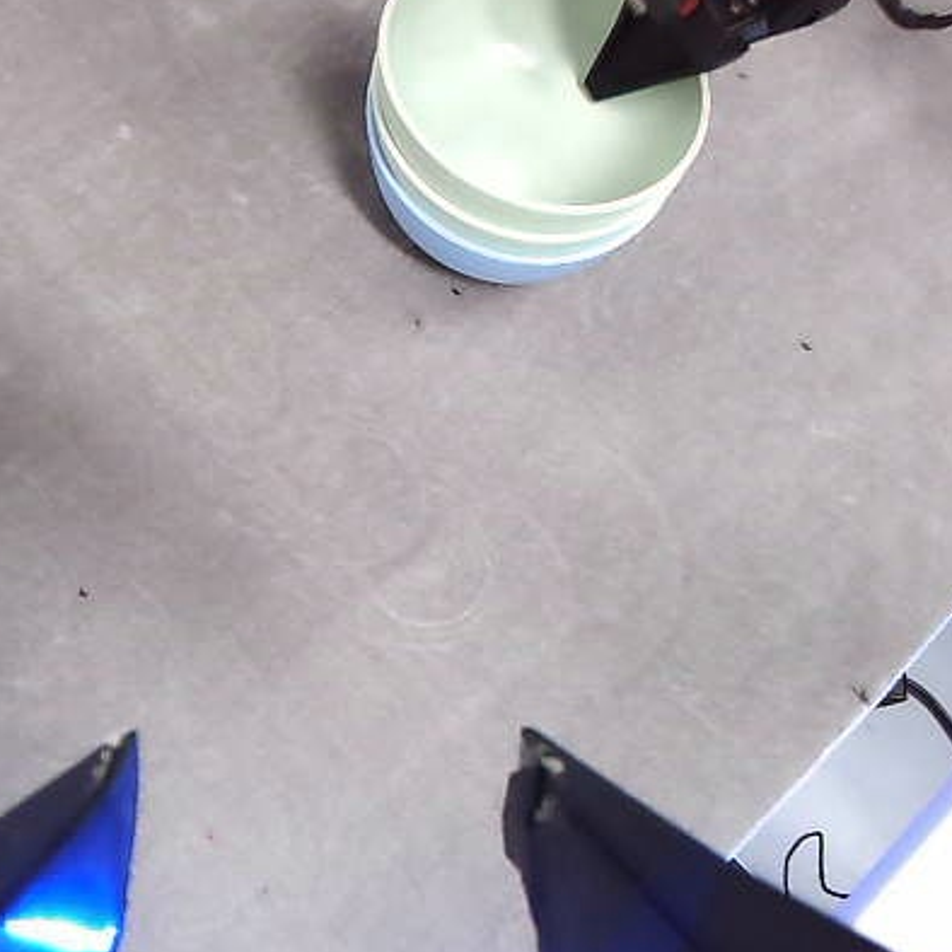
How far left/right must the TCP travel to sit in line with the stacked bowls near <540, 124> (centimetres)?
Right by 9.5 centimetres
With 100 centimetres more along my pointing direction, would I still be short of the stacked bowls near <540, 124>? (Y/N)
N
